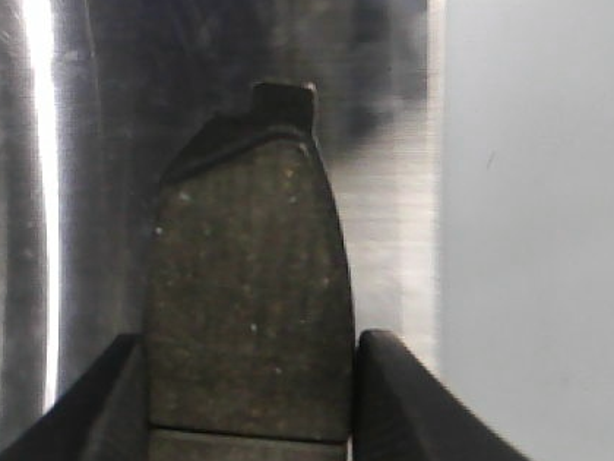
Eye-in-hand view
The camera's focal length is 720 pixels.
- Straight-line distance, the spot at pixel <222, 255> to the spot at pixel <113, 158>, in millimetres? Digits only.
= 144
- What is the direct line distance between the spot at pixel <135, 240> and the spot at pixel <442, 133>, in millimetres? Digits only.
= 110
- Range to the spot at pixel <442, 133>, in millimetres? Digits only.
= 248
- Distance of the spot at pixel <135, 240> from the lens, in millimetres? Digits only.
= 242
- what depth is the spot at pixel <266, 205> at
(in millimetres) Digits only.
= 110
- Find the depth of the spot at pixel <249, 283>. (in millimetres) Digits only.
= 110
